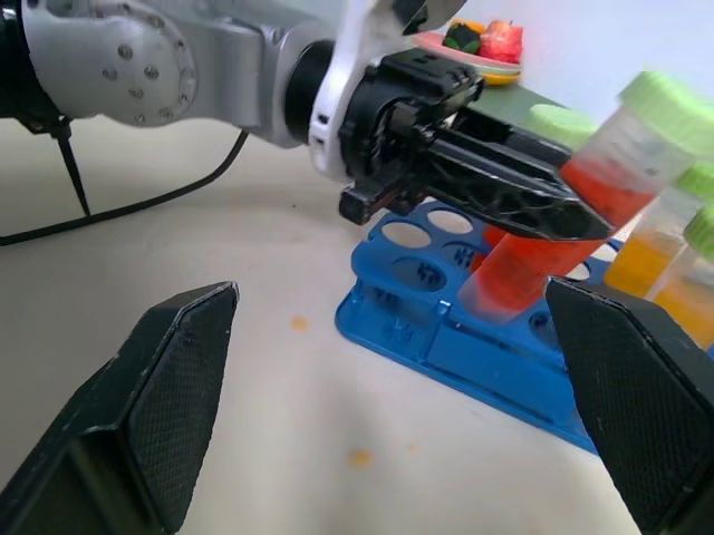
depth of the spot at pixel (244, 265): 26.1 cm
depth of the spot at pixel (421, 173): 17.6 cm
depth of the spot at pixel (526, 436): 20.1 cm
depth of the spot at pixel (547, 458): 19.4 cm
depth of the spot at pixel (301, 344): 22.2 cm
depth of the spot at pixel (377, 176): 17.1 cm
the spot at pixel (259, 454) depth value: 17.4 cm
